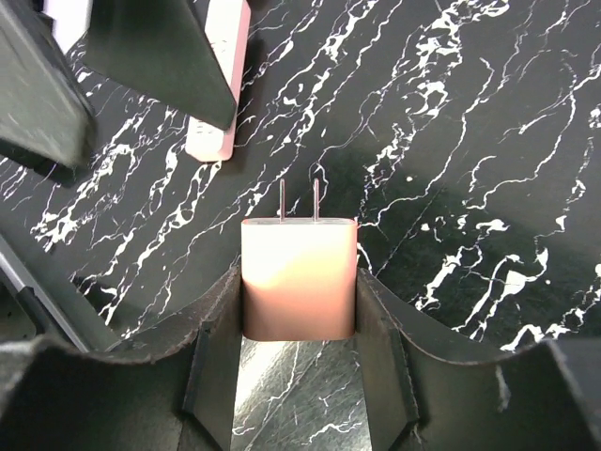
[request] Give the range difference of the surface at (152, 116) relative to the surface at (435, 263). Give it in mm.
[reply] Approximately 156 mm
[request] How far away does the surface at (430, 20) sit from the point where this was shot (mm)?
[reply] Approximately 390 mm
[request] How far is the surface at (336, 353) from where the picture was taken (mm)?
[reply] Approximately 301 mm
[request] Measure the surface at (435, 263) to the surface at (305, 181), straight line. Give it in mm.
[reply] Approximately 144 mm
[request] Estimate depth: the surface at (305, 181). Give it in mm.
[reply] Approximately 364 mm
[request] Less than 800 mm between the lens and the surface at (379, 61)?
[reply] Yep
[request] What depth would a depth sensor at the camera report for the surface at (258, 350) (mm)?
[reply] Approximately 320 mm
